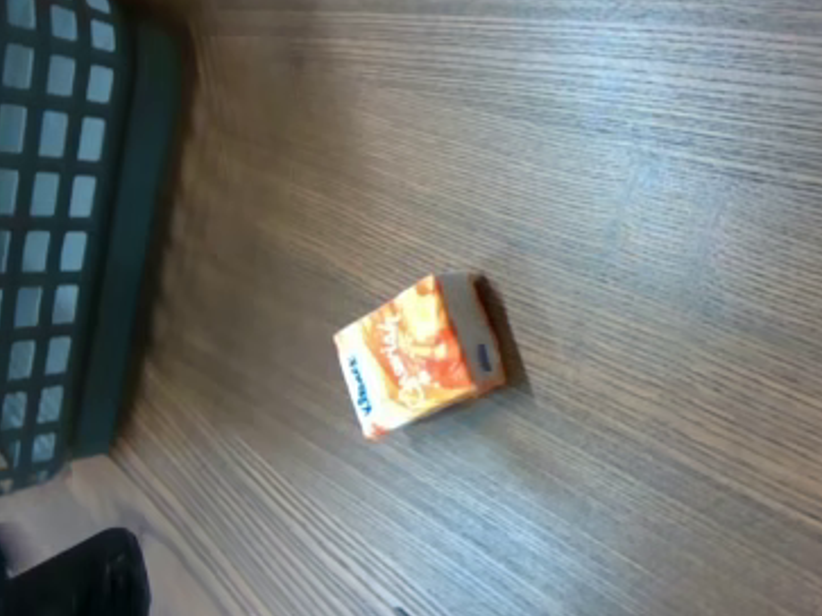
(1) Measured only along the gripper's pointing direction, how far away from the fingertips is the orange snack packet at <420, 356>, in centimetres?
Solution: 19.4 centimetres
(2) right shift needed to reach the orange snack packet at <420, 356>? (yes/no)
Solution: no
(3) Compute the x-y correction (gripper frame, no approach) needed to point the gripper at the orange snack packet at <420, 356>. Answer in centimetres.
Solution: 3.4 centimetres left, 7.7 centimetres down
